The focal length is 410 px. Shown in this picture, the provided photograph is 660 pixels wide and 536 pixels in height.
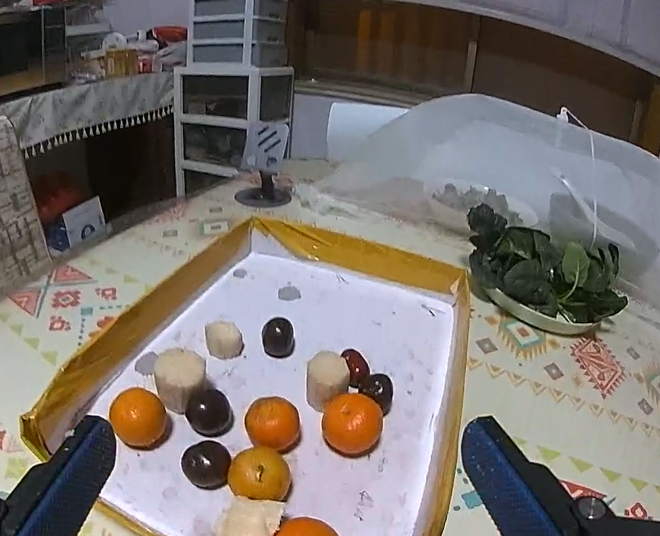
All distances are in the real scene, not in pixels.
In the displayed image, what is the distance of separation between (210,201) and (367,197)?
0.221 metres

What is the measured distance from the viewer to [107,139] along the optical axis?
164.2 centimetres

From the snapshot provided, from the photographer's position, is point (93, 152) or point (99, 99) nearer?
point (99, 99)

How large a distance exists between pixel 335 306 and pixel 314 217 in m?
0.207

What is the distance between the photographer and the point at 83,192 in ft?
4.505

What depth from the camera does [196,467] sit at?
193 millimetres

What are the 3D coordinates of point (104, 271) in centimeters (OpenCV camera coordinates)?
(-23.4, 0.0, 38.3)

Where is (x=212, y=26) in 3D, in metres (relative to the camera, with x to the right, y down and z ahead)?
(-0.420, -0.935, 1.330)

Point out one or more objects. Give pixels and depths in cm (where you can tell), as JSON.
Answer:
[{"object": "gold-rimmed tray", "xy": [454, 381]}, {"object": "phone stand", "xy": [265, 161], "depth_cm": 55.0}]

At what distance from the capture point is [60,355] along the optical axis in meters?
0.271

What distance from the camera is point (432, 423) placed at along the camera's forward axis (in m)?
0.264

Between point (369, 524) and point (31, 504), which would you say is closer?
point (31, 504)

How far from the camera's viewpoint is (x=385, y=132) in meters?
0.568

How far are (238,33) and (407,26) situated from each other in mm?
660

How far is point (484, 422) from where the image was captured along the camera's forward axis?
0.322 feet

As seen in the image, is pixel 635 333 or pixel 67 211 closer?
pixel 635 333

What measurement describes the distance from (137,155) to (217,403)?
5.542ft

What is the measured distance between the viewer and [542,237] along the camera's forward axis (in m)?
0.402
